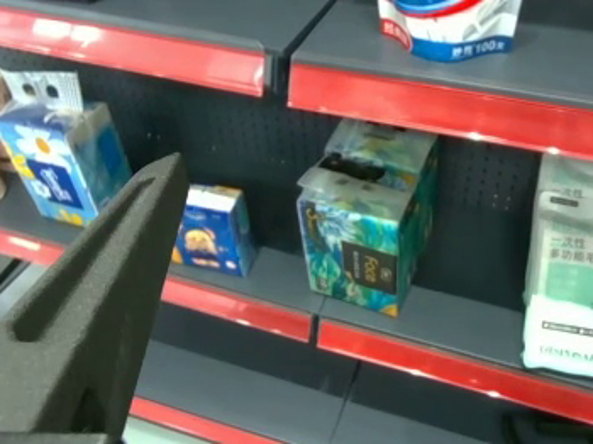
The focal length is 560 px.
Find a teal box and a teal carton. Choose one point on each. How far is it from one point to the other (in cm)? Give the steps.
Teal box: at (63, 144), depth ≈ 72.0 cm
Teal carton: at (214, 246), depth ≈ 74.5 cm
Gap across the image ≈ 23.3 cm
Depth gap = 74.5 − 72.0 = 2.5 cm
Total distance = √(gap across the image² + depth gap²) = √(23.3² + 2.5²) = 23.4 cm
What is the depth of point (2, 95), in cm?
82.6
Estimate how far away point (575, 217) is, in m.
0.726
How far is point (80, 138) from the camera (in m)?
0.732
